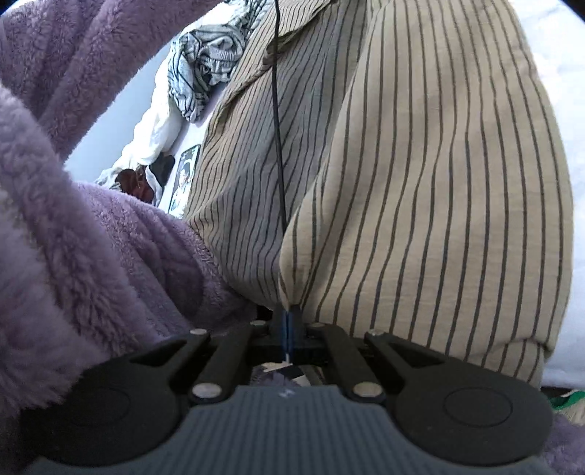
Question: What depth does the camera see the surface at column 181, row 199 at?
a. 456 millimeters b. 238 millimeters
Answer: a

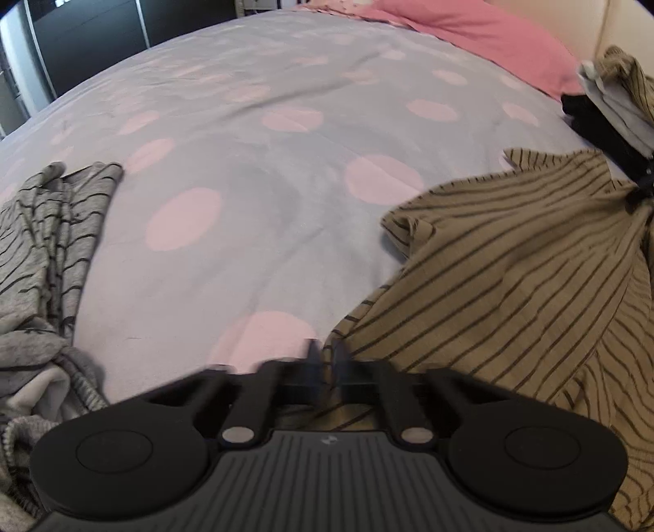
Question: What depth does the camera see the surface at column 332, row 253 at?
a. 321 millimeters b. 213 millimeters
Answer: b

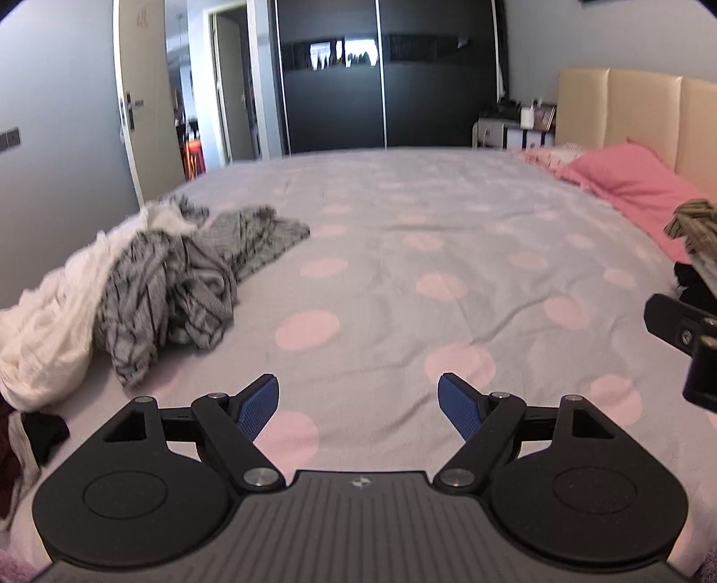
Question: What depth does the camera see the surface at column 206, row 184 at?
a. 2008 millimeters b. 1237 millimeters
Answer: b

